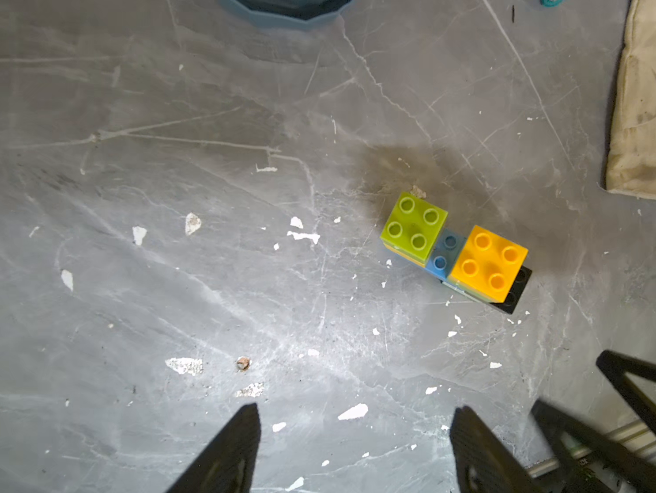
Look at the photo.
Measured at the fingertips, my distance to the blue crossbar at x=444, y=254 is 0.121 m.
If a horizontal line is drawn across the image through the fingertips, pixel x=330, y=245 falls above it.
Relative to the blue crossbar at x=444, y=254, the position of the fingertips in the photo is lower.
